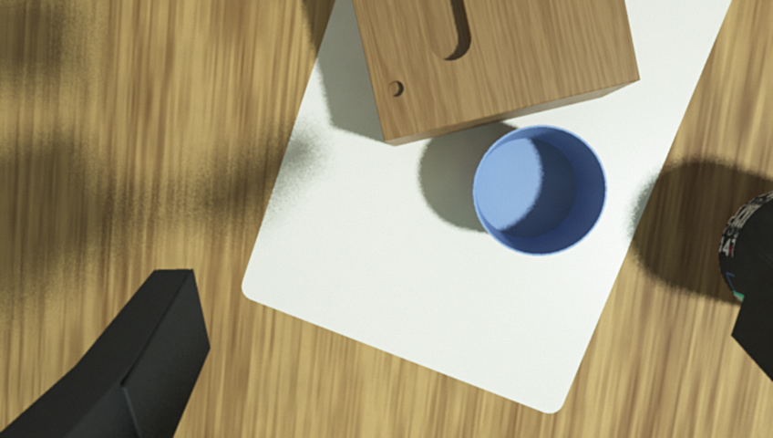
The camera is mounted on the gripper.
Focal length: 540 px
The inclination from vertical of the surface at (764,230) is 0 degrees.
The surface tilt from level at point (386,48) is 0 degrees.
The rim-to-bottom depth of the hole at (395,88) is 5 millimeters.
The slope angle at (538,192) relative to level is 0 degrees.
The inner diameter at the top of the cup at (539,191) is 65 millimeters.
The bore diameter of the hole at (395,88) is 8 millimeters.
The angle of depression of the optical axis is 82 degrees.
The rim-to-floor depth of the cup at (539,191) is 45 millimeters.
